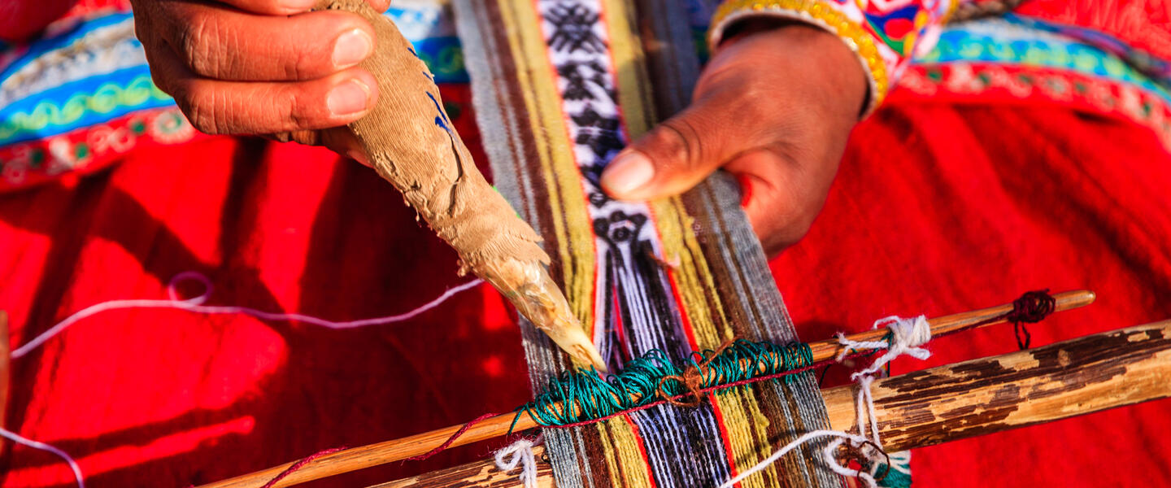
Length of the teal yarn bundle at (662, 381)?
Approximately 10.3 centimeters

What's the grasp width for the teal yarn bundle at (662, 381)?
Approximately 1.8 centimeters

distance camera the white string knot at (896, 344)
Approximately 27.8 centimeters

